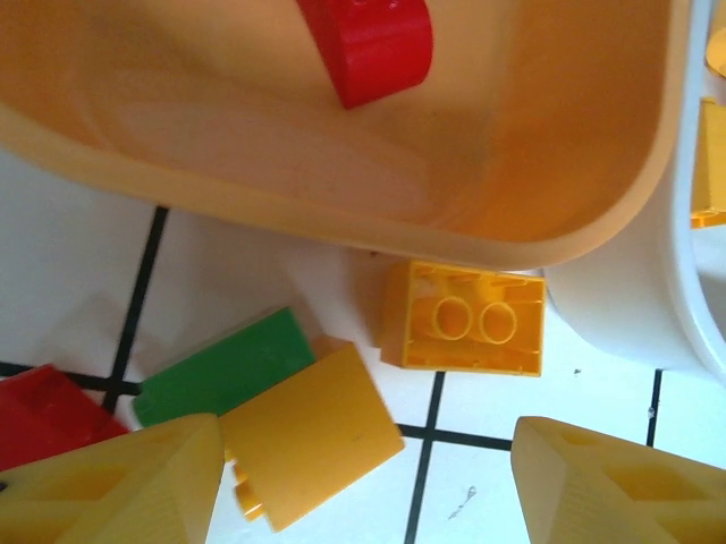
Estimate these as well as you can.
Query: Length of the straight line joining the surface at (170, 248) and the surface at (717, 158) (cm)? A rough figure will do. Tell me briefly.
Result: My estimate is 19 cm.
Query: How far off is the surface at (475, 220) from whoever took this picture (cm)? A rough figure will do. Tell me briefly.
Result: 15 cm, roughly.
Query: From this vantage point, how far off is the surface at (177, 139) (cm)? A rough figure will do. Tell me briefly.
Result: Around 13 cm.
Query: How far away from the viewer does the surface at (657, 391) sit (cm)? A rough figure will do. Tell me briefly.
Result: The camera is 18 cm from the surface at (657, 391).
